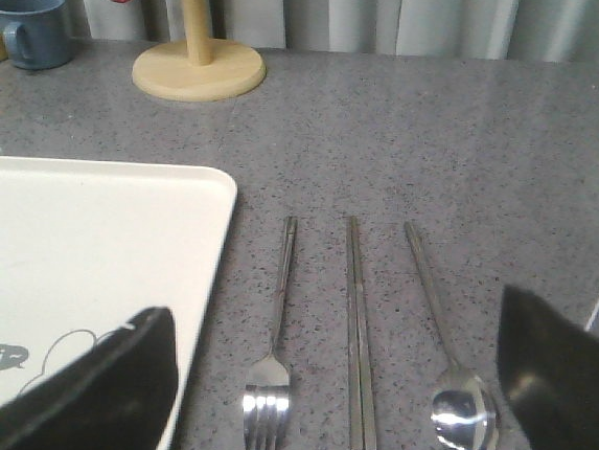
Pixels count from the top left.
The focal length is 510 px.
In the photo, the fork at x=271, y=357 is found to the left of the gripper.
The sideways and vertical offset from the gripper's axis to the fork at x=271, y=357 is 39 millimeters left and 122 millimeters down.
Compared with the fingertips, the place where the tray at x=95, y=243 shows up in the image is higher.
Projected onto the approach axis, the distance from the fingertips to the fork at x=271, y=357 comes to 153 millimeters.
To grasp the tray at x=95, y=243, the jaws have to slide left.
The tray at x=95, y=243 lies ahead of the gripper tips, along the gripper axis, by 241 millimeters.
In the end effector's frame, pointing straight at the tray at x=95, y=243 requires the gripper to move down.
